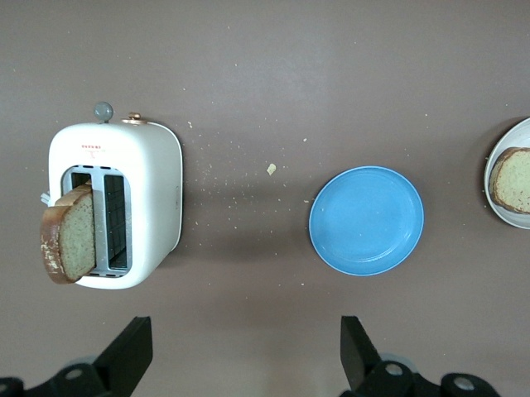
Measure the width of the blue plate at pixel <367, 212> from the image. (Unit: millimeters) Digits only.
199
